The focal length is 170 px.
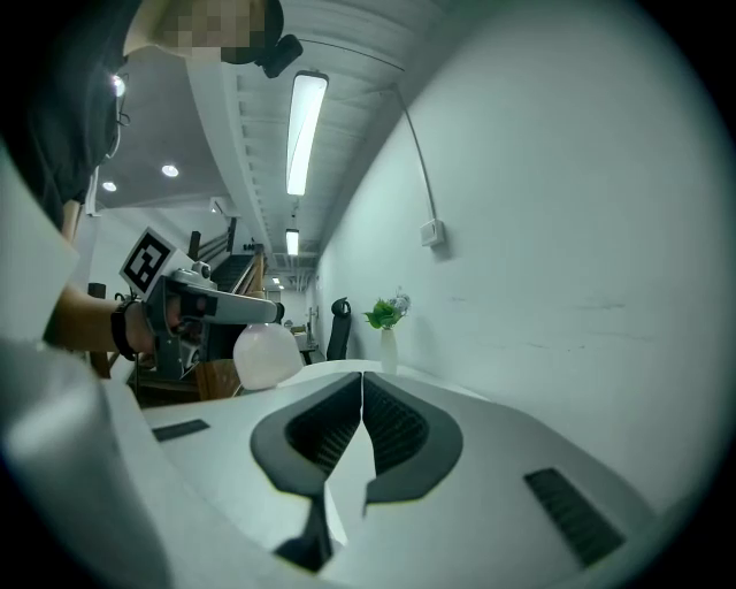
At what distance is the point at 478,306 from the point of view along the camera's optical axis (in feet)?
1.625

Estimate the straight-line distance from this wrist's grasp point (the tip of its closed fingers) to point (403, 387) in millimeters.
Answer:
32

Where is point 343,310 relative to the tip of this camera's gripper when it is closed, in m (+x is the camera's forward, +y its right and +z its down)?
(1.450, -0.214, 0.107)

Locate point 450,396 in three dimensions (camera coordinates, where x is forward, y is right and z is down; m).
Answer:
(0.076, 0.042, 0.053)

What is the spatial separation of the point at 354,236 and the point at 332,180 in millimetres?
946

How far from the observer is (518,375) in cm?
36.0

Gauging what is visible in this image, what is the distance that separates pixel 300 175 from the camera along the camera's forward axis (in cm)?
133.9

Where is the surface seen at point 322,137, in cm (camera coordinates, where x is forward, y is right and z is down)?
(126.5, -41.6, -143.0)

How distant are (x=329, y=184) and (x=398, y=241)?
1663 mm

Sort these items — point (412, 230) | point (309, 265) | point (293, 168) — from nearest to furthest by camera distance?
point (412, 230) < point (293, 168) < point (309, 265)

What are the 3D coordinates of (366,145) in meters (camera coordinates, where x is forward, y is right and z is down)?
(1.313, -0.013, -1.342)

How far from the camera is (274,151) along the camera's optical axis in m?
1.363

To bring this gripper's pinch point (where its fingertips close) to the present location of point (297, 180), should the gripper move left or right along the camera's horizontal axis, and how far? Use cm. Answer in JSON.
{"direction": "left", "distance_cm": 64.7}

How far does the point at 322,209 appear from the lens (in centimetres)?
260.0

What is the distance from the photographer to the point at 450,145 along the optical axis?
0.530 m

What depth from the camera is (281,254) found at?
156.50 inches

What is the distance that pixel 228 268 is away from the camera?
3.986 meters

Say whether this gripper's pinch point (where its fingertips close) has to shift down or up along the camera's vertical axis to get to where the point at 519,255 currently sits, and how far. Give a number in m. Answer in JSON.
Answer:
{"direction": "up", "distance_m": 0.150}

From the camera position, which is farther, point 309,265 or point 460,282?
point 309,265

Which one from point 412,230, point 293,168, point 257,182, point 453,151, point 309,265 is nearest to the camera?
point 453,151

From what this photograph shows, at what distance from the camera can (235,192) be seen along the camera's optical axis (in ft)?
5.139

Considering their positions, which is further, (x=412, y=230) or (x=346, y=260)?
(x=346, y=260)

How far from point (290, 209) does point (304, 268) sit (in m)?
1.986

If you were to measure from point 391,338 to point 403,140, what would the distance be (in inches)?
42.43

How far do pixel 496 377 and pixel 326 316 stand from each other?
9.518 ft

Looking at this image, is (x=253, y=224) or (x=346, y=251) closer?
(x=346, y=251)

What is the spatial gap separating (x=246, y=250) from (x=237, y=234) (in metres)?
0.858
